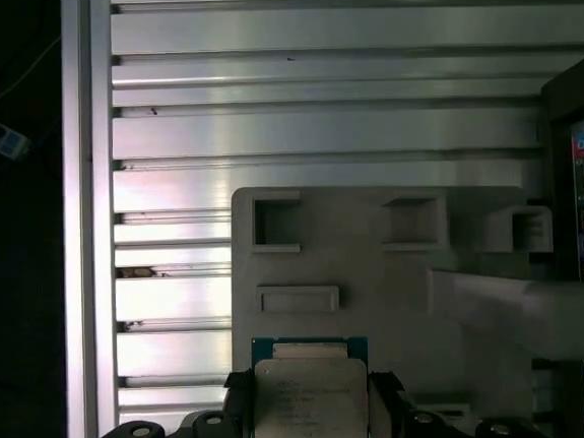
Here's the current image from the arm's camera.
Q1. How far away from the viewer does the cpu located at <306, 404> sit in millimetres?
A1. About 142 mm

Q2. How far from the camera would you say the grey tray located at <389, 280> is in millimetres?
A2. About 289 mm

Q3. Report the depth value at point <187, 242>. I need it in millimetres.
A3. About 295 mm

Q4. Point <96, 25> vs point <361, 430>: is the first one nearer the camera?
A4. No

Q5. Could you estimate how far point <42, 9> is from the camera in millimetres?
A5. About 1141 mm

